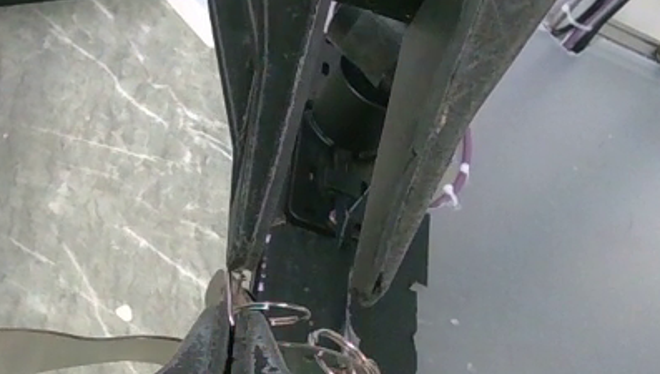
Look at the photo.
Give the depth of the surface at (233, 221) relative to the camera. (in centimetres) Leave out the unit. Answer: 14.5
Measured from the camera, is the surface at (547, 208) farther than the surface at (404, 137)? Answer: Yes.
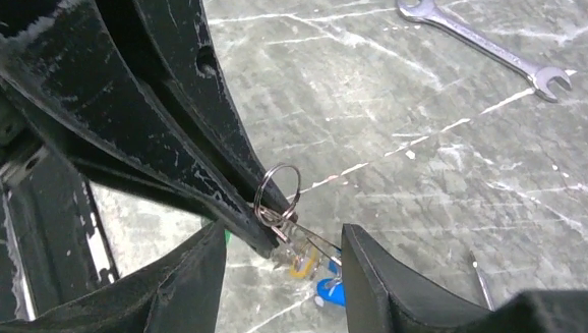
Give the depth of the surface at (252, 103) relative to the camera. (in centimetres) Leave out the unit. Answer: 38.9
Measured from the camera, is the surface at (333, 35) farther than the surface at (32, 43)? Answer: Yes.
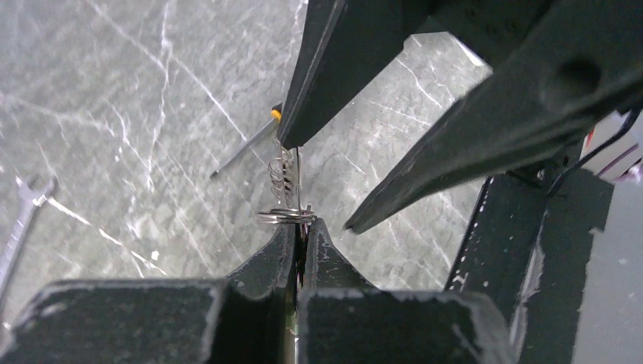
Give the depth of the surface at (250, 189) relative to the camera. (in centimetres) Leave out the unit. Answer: 34.4
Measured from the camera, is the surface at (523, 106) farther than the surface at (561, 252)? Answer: No.
